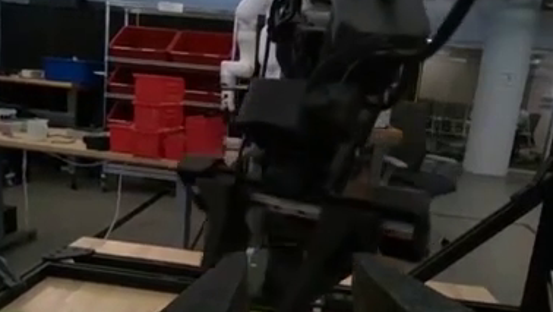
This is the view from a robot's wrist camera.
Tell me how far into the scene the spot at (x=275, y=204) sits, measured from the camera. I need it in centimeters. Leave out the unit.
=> 32.5
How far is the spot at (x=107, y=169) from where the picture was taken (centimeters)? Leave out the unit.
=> 442.1
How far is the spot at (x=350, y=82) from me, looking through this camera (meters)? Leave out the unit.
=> 0.316
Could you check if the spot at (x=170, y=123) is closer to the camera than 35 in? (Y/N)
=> N
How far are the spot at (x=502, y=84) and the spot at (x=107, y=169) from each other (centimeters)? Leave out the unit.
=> 430.5
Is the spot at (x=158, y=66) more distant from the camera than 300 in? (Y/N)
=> N
